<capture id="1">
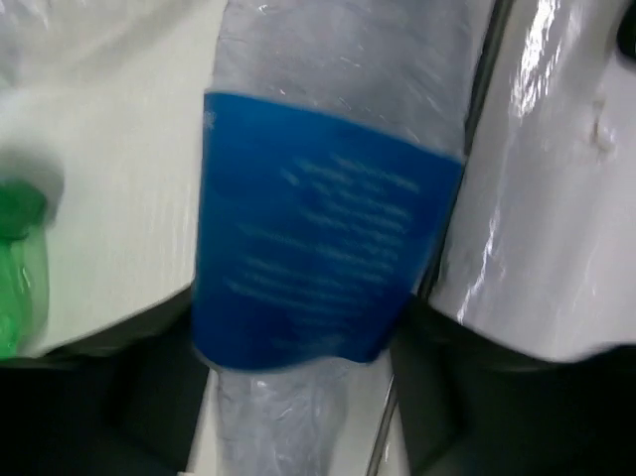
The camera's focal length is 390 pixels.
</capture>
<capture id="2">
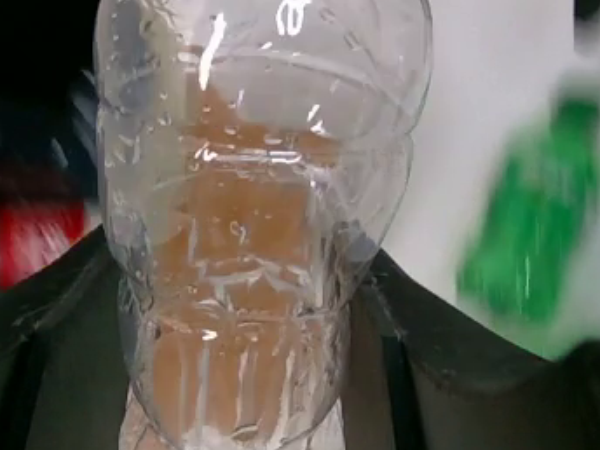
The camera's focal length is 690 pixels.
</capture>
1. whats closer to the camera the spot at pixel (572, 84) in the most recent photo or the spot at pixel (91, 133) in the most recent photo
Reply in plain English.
The spot at pixel (91, 133) in the most recent photo.
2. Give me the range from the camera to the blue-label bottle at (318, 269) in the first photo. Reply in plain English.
Roughly 94 millimetres from the viewpoint.
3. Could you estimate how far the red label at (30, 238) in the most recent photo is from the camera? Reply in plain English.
380 millimetres from the camera.
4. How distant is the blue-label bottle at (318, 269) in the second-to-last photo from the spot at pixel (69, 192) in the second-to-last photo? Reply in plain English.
Somewhere around 118 millimetres.
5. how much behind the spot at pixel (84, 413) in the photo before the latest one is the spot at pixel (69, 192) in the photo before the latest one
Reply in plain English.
The spot at pixel (69, 192) in the photo before the latest one sits 90 millimetres further back.
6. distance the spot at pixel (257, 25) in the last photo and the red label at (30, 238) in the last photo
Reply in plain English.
316 millimetres or so.
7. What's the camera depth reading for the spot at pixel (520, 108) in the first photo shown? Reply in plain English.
The spot at pixel (520, 108) in the first photo shown sits about 131 millimetres away.
